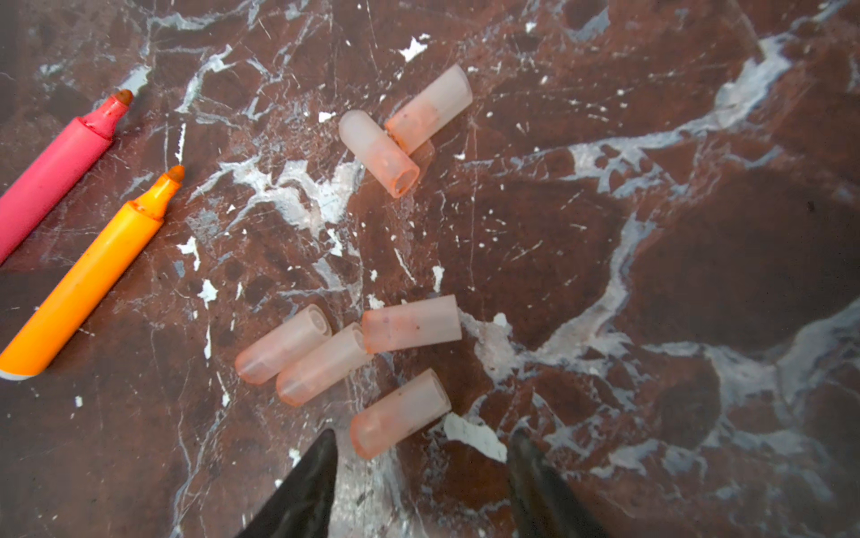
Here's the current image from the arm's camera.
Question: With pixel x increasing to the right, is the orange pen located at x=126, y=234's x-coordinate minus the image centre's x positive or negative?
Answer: negative

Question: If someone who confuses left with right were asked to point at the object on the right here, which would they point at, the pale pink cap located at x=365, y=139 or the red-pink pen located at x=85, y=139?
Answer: the red-pink pen

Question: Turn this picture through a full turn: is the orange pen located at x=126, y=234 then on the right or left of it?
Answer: left

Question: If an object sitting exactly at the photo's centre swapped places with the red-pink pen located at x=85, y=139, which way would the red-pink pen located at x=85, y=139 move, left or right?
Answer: right

